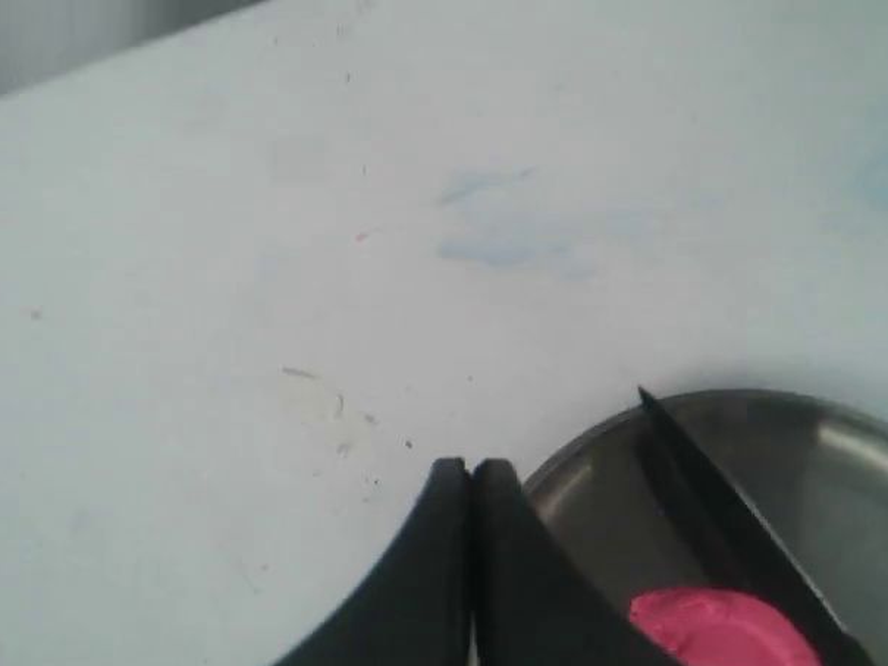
Query: Compute the up-down displacement of the pink dough from the gripper's pointing axis in the tool frame. Measure in centimetres.
Result: Go 12.0 cm down.
Query: How much do the fingers need to go left or right to get in line with the plate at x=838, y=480? Measure in centimetres.
Result: Best guess: 15.3 cm to the right.
Query: Do I correct left or right to get aligned with the pink dough?
Result: Going by the photo, right.
Query: How far ahead of the fingertips is the pink dough, measured along the gripper's pointing direction? Measure in centimetres.
Result: I'd say 9.5 cm.
Query: What's the along-axis gap between the gripper tips and the plate? Measure in centimetres.
Result: 15.7 cm along the approach axis.
